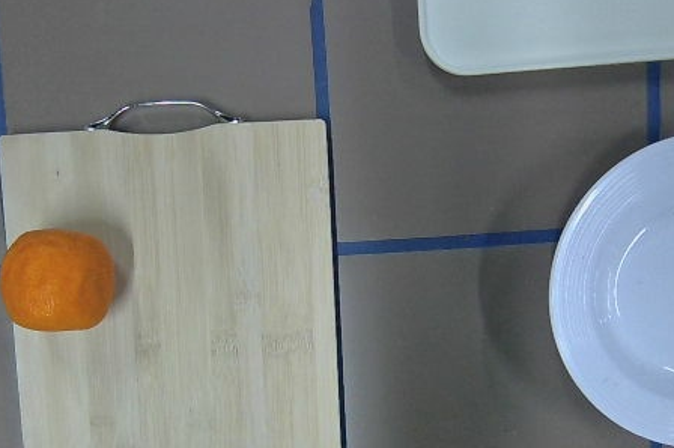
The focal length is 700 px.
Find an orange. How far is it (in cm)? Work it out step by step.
Position in the image: (56, 280)
Opposite edges: (57, 229), (57, 329)
Apparent span = 329 − 229 = 100 px
Actual span ≈ 6.7 cm
Distance = focal length × actual span / apparent span = 700 × 6.7 / 100 = 46.9 cm
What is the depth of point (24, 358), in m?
0.529
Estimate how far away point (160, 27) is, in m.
0.513
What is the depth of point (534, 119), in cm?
51.1
